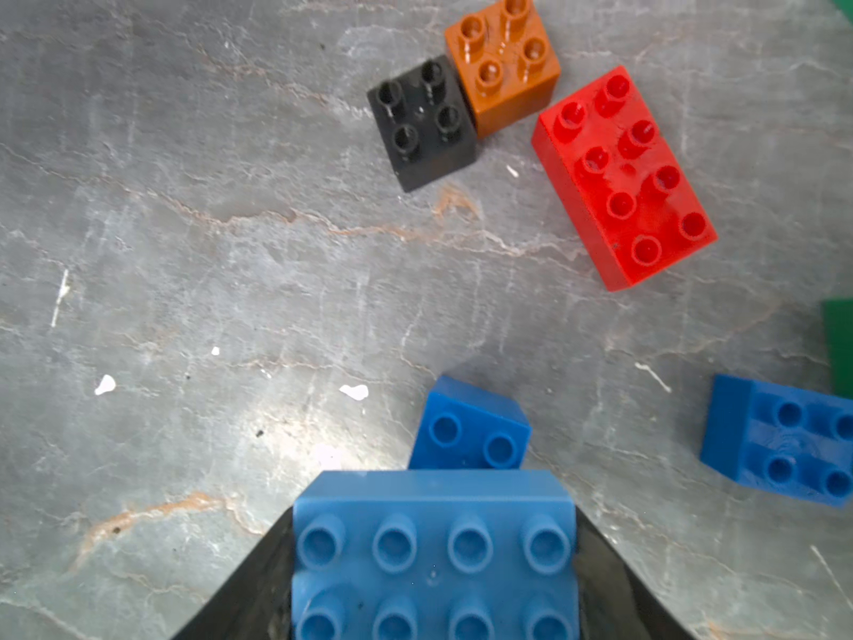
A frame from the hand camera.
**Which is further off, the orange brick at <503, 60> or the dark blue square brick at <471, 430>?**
I think the orange brick.

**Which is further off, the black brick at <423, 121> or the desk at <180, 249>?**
I think the desk.

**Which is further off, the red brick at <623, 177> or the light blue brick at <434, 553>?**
I think the red brick.

